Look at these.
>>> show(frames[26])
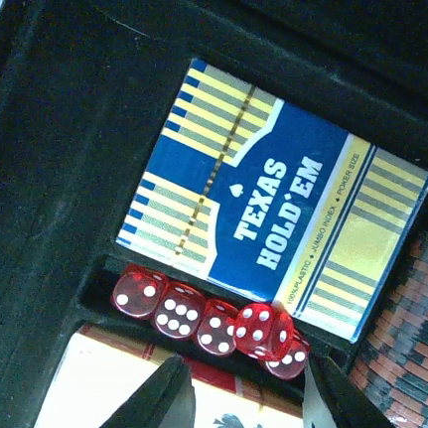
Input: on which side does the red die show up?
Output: left
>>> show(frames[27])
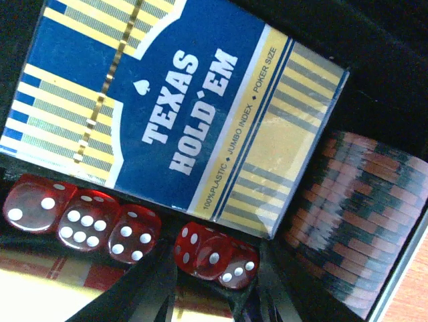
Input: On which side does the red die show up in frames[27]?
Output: left
